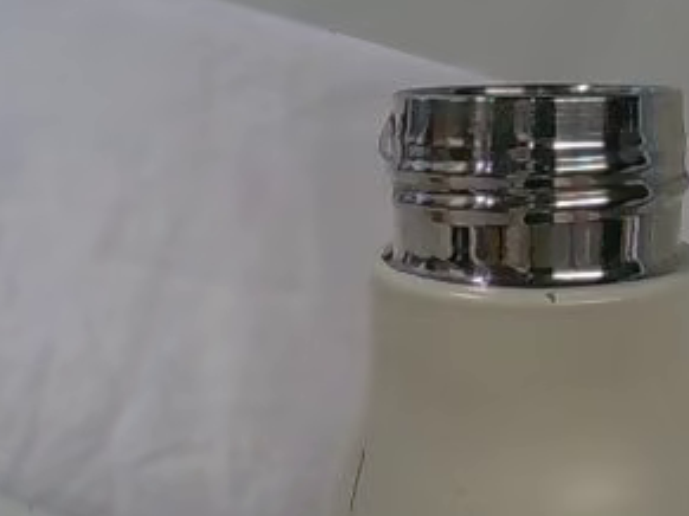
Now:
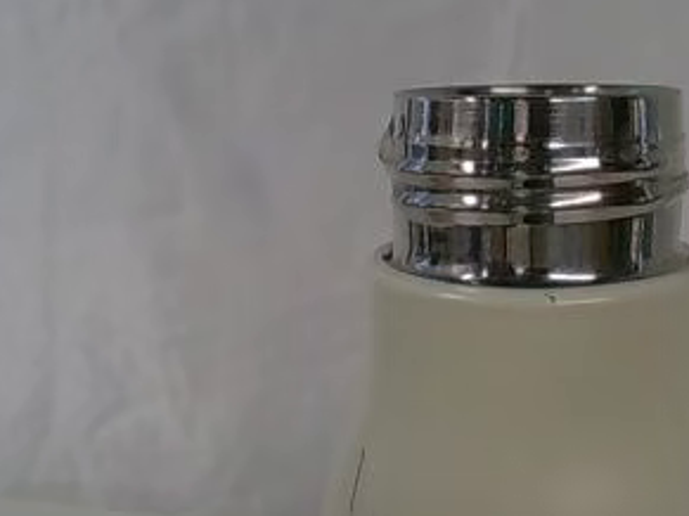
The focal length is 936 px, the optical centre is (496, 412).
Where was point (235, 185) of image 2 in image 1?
[347, 279]
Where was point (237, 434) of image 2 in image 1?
[281, 507]
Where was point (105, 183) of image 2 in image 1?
[223, 242]
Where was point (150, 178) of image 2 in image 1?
[267, 250]
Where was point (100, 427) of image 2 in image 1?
[150, 463]
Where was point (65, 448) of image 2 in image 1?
[109, 473]
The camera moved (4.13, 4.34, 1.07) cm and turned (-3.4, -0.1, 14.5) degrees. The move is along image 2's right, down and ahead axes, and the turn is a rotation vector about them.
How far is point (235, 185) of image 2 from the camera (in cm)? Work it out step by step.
In image 1: (347, 279)
Lens distortion: small
Without the rotation = (347, 279) rotated by (3.4, 0.1, -14.5) degrees = (311, 264)
Parallax in y = 264 - 185 = 79 px
Pixels from centre = 264 - 412 = -148 px
Depth = (focal length * move down - pixels from centre * move ahead) / parallax = (936 * 4.34 - (-148) * 1.07) / 79 = (4062.24 - (-158.36)) / 79 = 4220.6 / 79 = 53.4 cm
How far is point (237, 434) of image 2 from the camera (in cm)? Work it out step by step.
In image 1: (281, 507)
Lens distortion: small
Without the rotation = (281, 507) rotated by (3.4, 0.1, -14.5) degrees = (307, 502)
Parallax in x = 307 - 237 = 70 px
Pixels from centre = 307 - 496 = -189 px
Depth = (focal length * move right - pixels from centre * move ahead) / parallax = (936 * 4.13 - (-189) * 1.07) / 70 = (3865.68 - (-202.23)) / 70 = 4067.91 / 70 = 58.1 cm
